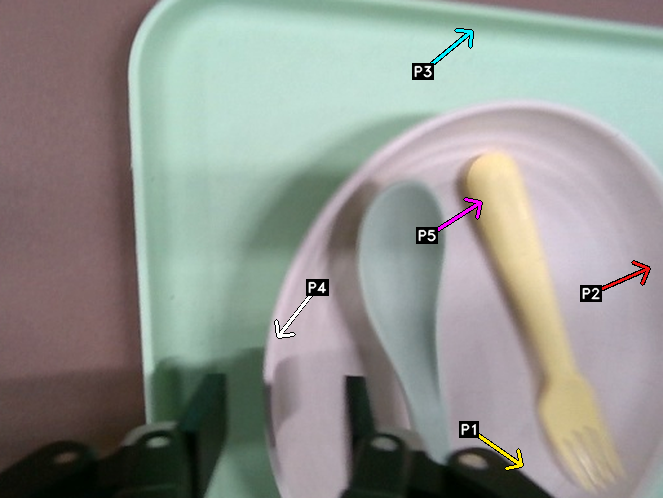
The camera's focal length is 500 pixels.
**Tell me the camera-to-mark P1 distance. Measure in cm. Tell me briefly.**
Mark P1 sits 21.6 centimetres from the camera.

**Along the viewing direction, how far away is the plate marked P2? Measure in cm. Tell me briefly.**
The estimated depth of the plate marked P2 from the camera is 23.6 centimetres.

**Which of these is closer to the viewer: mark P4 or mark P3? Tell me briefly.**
Comparing mark P4 with mark P3, the nearer to the camera is mark P4.

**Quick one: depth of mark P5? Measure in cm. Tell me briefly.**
Measured from the camera, mark P5 is 19.4 centimetres away.

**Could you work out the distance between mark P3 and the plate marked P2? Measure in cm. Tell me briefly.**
Measured in 3D, the distance from mark P3 to the plate marked P2 is 13.7 centimetres.

